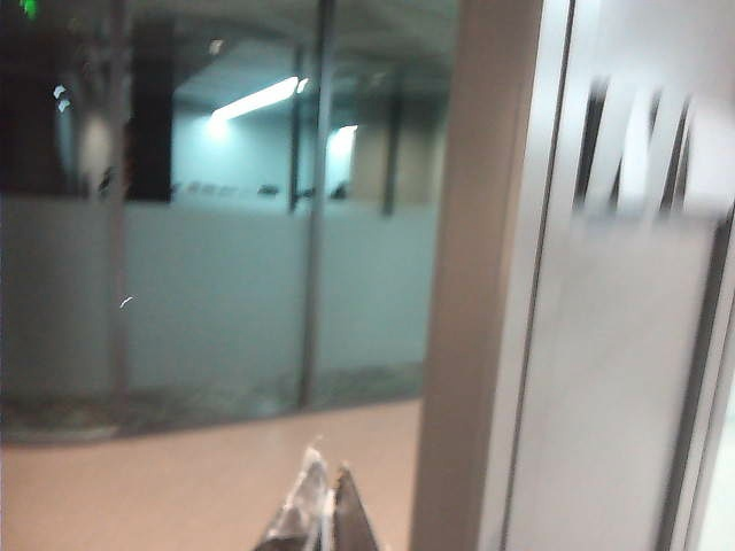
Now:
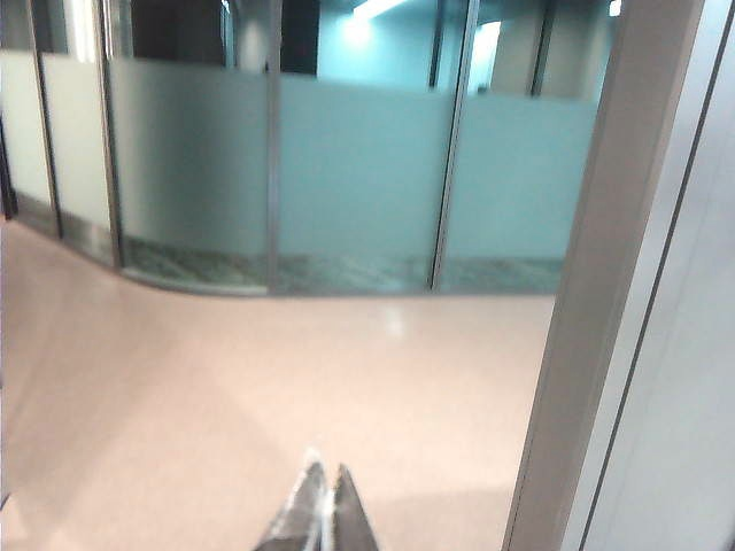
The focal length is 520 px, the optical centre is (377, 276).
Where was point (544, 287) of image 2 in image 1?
[414, 388]
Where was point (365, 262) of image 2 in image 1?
[231, 386]
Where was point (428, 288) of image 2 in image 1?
[300, 408]
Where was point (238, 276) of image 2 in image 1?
[80, 418]
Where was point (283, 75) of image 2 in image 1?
[127, 200]
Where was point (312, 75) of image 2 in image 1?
[163, 197]
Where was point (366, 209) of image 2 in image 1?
[229, 331]
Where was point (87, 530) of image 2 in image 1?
out of view
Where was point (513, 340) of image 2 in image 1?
[389, 457]
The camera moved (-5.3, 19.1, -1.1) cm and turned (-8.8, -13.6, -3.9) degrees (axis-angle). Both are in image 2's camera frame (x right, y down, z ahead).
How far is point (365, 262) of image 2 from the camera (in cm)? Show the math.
Match in image 1: (231, 386)
Lens distortion: small
With the camera's turn undone = (231, 386) rotated by (8.8, 13.6, 3.9) degrees = (356, 296)
Disparity in y = 296 - 262 = 34 px
Pixels from centre = 296 - 276 = 20 px
Depth = (focal length * move down - pixels from centre * move ahead) / disparity = (520 * 19.1 - 20 * (-1.1)) / 34 = (9932 - (-22)) / 34 = 9954 / 34 = 292.8 cm
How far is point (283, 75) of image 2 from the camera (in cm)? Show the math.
Match in image 1: (127, 200)
Lens distortion: small
With the camera's turn undone = (127, 200) rotated by (8.8, 13.6, 3.9) degrees = (268, 113)
Disparity in y = 113 - 75 = 38 px
Pixels from centre = 113 - 276 = -163 px
Depth = (focal length * move down - pixels from centre * move ahead) / disparity = (520 * 19.1 - (-163) * (-1.1)) / 38 = (9932 - 179.3) / 38 = 9752.7 / 38 = 256.7 cm
